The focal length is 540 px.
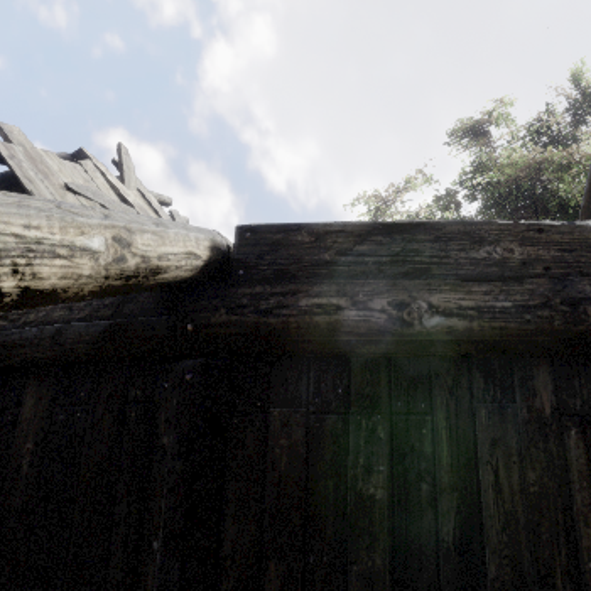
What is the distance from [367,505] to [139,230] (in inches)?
73.6

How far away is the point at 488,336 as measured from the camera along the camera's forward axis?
10.00 feet

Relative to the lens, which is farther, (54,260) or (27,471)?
(27,471)

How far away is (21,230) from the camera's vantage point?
1786 mm

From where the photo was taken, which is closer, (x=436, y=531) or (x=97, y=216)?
(x=97, y=216)

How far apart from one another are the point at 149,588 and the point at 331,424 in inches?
50.8

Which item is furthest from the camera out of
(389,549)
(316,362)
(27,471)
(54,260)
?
(27,471)

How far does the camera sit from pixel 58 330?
3.57 metres

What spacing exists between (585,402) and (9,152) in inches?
304

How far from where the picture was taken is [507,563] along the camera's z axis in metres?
2.85

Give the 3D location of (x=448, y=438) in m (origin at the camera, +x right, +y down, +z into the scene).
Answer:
(0.87, 0.80, 3.07)

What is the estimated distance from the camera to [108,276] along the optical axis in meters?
2.32

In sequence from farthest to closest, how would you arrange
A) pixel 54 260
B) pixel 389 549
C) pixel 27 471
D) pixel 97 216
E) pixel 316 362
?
pixel 27 471, pixel 316 362, pixel 389 549, pixel 97 216, pixel 54 260

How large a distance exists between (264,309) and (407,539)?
4.90 ft

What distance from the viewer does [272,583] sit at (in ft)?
10.1

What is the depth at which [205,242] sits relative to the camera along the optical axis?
3349mm

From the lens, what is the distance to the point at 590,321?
2909 mm

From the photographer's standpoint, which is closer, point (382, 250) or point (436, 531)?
point (436, 531)

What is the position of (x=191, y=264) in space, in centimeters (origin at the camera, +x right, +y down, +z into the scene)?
(-58, -19, 315)

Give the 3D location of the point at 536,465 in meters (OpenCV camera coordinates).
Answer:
(1.33, 0.93, 2.94)

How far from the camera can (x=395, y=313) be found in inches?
124

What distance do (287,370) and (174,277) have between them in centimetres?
87

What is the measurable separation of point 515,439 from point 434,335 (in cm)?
72
